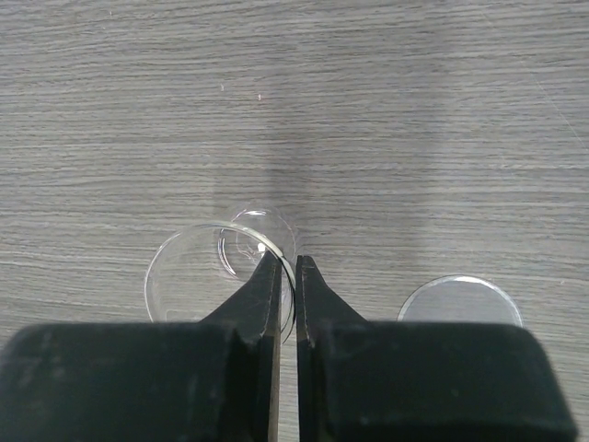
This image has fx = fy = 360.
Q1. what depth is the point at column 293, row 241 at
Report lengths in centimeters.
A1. 19.4cm

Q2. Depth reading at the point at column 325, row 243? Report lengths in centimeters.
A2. 19.2cm

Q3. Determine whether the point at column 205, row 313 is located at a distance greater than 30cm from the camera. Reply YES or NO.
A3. NO

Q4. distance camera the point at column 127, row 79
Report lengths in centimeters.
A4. 19.5cm

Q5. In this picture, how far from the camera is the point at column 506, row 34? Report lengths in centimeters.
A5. 16.4cm

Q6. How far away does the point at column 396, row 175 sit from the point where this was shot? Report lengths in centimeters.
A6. 18.1cm

